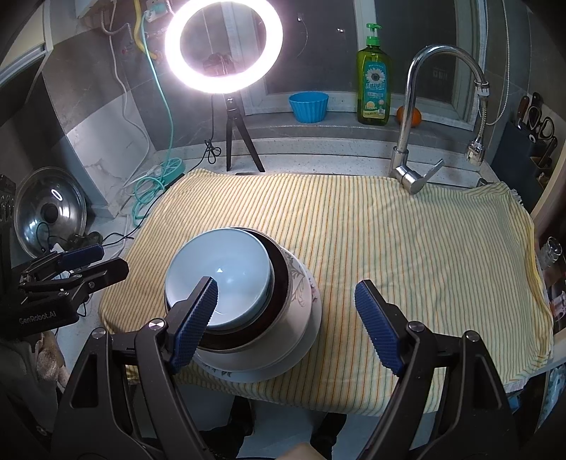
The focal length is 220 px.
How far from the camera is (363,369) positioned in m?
0.217

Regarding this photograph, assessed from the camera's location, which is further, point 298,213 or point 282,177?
point 282,177

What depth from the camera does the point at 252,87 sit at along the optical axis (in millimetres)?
596

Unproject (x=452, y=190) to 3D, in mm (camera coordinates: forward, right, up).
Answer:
(380, 379, 76)

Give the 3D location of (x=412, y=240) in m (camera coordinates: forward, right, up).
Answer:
(0.328, 0.221, -0.028)

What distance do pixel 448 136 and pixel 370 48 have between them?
1.089ft

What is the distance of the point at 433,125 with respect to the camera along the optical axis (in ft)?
1.662

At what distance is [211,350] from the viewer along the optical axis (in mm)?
165

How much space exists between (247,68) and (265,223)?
13.40 inches

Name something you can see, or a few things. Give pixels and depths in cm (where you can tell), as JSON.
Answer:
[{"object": "tap", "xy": [398, 159], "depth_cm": 39.7}, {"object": "blue bowl", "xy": [226, 269], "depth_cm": 21.8}, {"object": "plate", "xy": [313, 320], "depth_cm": 24.4}, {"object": "pot lid", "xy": [50, 212]}]

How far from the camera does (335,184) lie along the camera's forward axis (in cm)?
45.0

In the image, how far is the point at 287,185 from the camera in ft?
1.530

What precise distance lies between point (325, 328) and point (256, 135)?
54.1cm

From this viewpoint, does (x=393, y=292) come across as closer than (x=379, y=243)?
Yes

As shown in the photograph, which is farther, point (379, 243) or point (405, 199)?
point (405, 199)

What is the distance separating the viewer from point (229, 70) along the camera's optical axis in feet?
1.274

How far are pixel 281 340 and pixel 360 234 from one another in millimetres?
221

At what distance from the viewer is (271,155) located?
626 millimetres
